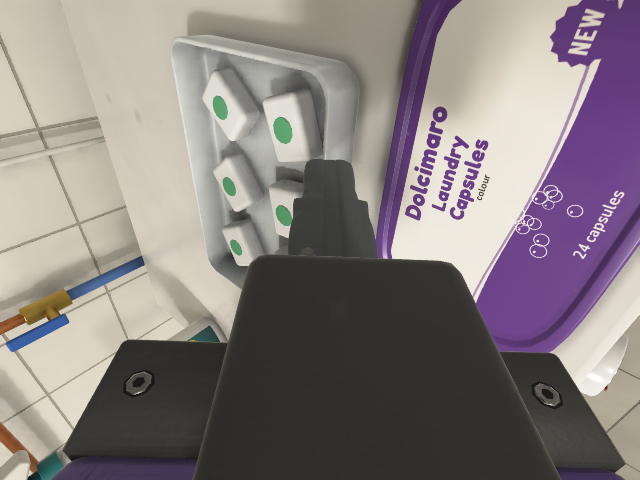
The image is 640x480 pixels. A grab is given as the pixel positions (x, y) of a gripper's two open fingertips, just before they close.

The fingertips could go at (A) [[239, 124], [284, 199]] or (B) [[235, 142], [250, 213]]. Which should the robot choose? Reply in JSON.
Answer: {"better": "B", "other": "misses"}

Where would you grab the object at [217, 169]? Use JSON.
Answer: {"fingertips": [[228, 151], [261, 210]]}

